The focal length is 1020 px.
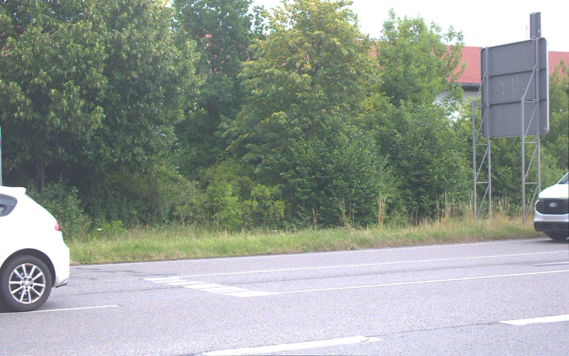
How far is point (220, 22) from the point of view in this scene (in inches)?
1430

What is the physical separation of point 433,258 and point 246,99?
1937 centimetres

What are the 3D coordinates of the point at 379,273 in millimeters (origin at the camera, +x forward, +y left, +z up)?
(15197, -1445, -1479)

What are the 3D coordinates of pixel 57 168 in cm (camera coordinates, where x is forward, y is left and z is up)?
(3246, 720, 17)

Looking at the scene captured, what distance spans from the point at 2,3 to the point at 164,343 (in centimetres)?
2073

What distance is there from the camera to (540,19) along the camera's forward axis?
25.6 m

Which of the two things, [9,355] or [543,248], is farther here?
[543,248]

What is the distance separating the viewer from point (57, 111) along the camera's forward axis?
26.4 metres

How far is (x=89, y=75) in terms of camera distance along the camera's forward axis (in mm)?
25857

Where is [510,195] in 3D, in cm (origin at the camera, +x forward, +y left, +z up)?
(3332, -747, -68)

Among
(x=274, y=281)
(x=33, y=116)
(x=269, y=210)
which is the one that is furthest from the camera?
(x=269, y=210)

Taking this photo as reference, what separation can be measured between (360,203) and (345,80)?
183 inches

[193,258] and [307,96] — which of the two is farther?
[307,96]

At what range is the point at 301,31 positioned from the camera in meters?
30.6

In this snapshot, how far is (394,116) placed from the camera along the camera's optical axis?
33563 mm

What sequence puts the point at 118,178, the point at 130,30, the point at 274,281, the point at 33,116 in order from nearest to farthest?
the point at 274,281 → the point at 33,116 → the point at 130,30 → the point at 118,178

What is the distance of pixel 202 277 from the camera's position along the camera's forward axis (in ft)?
50.0

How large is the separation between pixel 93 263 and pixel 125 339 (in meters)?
2.87

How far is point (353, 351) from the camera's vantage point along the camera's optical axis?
26.6 ft

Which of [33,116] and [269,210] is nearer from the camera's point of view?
[33,116]

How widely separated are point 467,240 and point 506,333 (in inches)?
552

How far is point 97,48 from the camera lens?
84.9 ft

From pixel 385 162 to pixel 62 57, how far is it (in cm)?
1031
